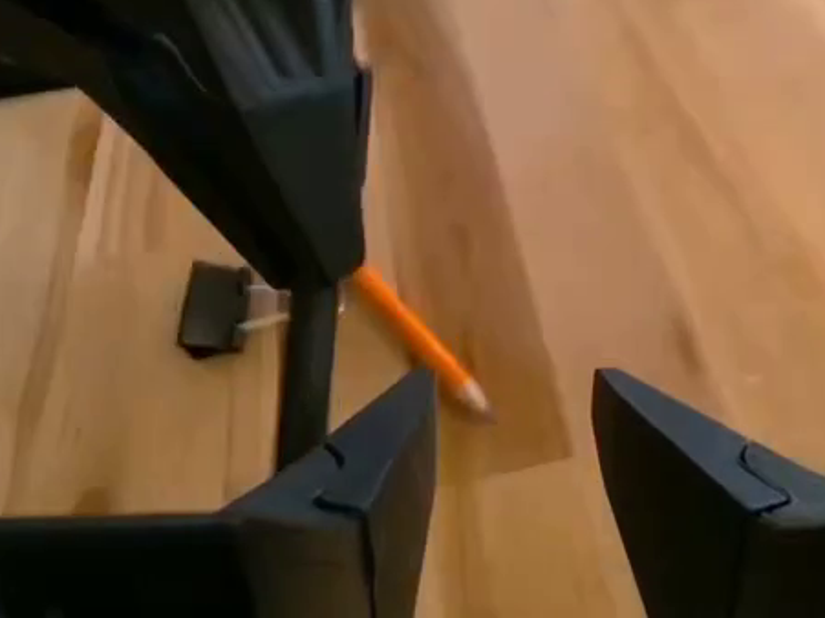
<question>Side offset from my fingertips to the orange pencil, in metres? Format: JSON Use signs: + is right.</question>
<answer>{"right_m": -0.024}</answer>
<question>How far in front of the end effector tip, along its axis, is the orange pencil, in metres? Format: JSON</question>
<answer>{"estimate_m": 0.072}</answer>
